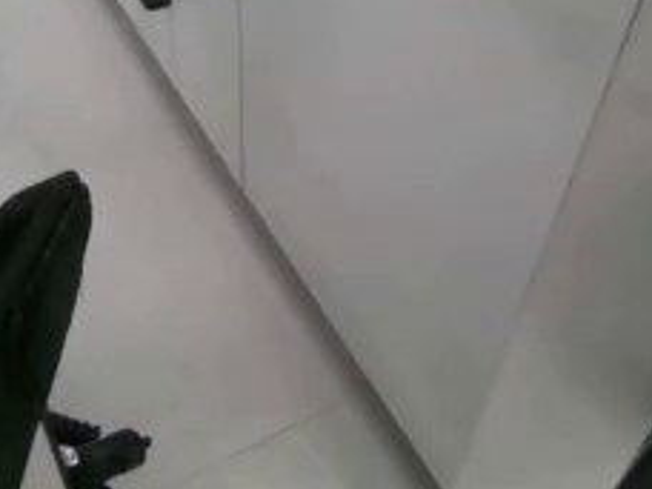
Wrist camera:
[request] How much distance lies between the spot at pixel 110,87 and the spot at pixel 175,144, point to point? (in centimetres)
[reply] ~11.2 cm.
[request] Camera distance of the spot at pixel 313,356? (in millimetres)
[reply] ~834 mm.
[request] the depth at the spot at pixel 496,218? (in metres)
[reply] ~0.460 m.
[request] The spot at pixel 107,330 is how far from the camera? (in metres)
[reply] ~0.859 m.
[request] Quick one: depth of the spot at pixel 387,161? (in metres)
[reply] ~0.550 m.
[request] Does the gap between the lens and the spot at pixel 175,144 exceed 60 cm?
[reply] Yes.
